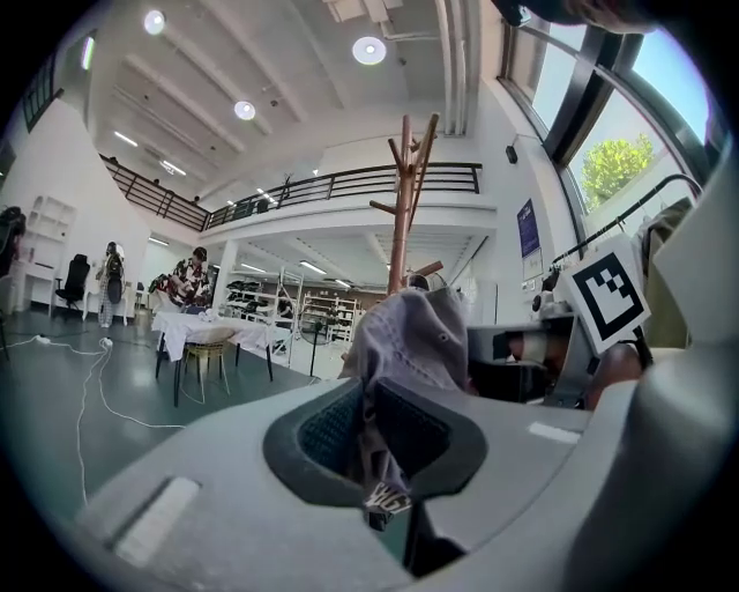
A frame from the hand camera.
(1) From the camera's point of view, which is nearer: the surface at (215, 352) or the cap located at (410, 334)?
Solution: Pretty sure it's the cap located at (410, 334).
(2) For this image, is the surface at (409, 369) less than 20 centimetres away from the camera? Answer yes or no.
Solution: Yes.
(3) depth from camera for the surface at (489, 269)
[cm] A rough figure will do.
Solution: It's about 215 centimetres away.
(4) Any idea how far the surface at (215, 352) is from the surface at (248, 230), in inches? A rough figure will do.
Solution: 118 inches
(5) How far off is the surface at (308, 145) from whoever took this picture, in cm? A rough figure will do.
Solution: That's 333 centimetres.
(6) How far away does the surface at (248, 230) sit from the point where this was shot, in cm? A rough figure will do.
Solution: 331 centimetres.
